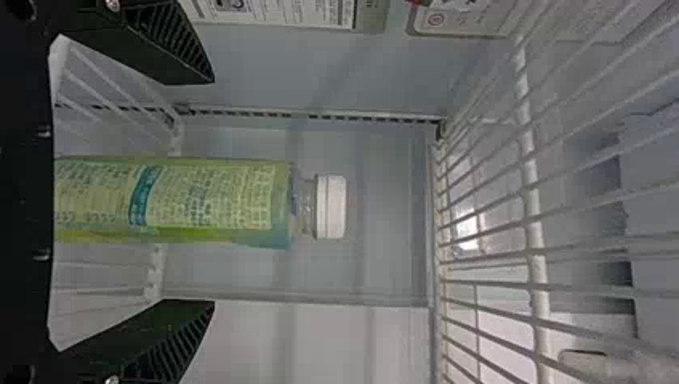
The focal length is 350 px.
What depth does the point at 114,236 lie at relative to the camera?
20.2 centimetres

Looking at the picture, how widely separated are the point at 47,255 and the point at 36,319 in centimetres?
1.4

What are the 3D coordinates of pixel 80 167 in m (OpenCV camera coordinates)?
(-0.155, -0.014, 0.202)

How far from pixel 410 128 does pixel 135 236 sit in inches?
10.93

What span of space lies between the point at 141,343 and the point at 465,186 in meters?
0.260

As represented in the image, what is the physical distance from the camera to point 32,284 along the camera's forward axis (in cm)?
7.5

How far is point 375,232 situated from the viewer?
37.1cm

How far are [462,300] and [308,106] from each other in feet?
0.750

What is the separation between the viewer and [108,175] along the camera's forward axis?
0.199 meters

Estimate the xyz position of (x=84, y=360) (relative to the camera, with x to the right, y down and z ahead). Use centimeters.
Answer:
(-7.7, 5.0, 10.1)

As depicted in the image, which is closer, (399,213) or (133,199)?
(133,199)

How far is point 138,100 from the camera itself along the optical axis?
31.1 cm

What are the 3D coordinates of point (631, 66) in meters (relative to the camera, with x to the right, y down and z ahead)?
(0.220, -0.095, 0.265)

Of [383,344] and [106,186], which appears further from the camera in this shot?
[383,344]

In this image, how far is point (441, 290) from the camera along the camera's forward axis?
0.332m

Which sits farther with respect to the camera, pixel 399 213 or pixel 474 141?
pixel 399 213

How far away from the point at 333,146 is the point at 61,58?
24.1cm

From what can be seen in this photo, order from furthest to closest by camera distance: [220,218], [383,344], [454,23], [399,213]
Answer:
[399,213] → [383,344] → [454,23] → [220,218]

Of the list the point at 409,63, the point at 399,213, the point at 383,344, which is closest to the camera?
the point at 409,63

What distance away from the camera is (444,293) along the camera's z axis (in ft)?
1.065

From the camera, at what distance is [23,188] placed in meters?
0.072

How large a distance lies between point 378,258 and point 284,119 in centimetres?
17.9

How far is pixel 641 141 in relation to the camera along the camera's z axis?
0.383ft
